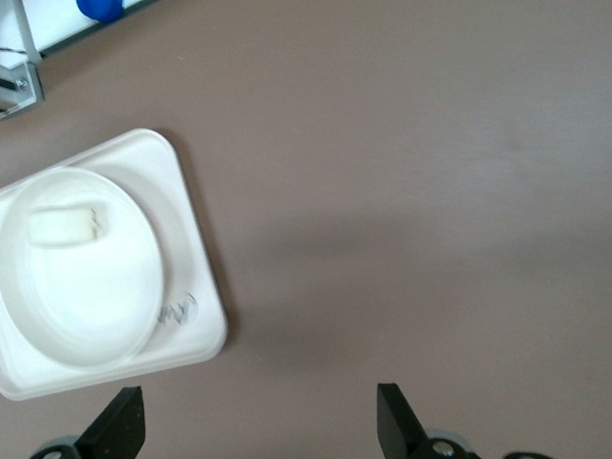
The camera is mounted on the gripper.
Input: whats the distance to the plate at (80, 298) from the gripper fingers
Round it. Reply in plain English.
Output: About 33 cm from the plate at (80, 298).
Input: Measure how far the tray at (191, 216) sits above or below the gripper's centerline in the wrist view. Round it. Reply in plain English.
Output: Target offset 6 cm up.
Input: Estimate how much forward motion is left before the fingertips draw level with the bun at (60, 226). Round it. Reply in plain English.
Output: Approx. 22 cm.
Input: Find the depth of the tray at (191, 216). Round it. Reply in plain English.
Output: I'd estimate 37 cm.
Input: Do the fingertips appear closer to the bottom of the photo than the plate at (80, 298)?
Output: Yes.
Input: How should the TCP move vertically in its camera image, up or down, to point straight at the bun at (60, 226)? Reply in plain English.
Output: In the picture, up.
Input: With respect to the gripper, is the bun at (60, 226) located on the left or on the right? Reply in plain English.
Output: Going by the photo, left.
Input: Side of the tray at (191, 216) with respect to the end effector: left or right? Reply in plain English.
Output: Left!
